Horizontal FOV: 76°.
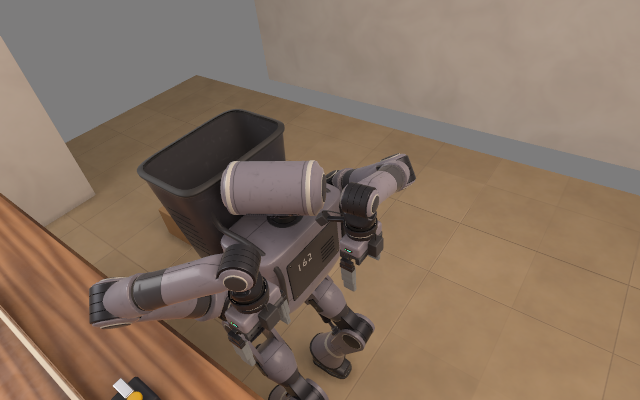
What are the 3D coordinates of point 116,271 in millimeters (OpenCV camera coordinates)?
(-1270, 446, 2536)

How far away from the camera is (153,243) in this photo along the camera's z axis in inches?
106.04

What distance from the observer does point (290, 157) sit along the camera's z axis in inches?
129.70

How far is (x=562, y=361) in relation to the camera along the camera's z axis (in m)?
1.852

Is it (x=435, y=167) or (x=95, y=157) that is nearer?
(x=435, y=167)

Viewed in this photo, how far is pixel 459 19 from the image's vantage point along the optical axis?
2.903m

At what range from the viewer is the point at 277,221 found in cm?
107.8

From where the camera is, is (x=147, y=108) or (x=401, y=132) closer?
(x=401, y=132)

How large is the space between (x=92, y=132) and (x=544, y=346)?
13.357ft

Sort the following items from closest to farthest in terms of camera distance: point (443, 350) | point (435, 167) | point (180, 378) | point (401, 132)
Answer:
point (180, 378)
point (443, 350)
point (435, 167)
point (401, 132)

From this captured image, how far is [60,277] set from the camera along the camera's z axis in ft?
4.549

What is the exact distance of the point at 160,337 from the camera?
1.172 m

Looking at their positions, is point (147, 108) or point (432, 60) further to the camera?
point (147, 108)

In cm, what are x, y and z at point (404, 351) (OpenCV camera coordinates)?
(40.8, 73.1, 196.1)

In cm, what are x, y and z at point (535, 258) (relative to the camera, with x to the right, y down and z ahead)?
(122.0, 33.1, 230.1)

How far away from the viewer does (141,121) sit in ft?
13.175

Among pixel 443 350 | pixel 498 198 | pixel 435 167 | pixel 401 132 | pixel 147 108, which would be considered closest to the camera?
pixel 443 350

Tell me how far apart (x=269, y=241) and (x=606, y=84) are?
2.642 meters

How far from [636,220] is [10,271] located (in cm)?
315.9

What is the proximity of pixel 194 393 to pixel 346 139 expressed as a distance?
8.648ft

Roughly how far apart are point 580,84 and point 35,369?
3.200m

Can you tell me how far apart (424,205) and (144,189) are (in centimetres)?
211.2

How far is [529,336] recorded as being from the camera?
195.7cm
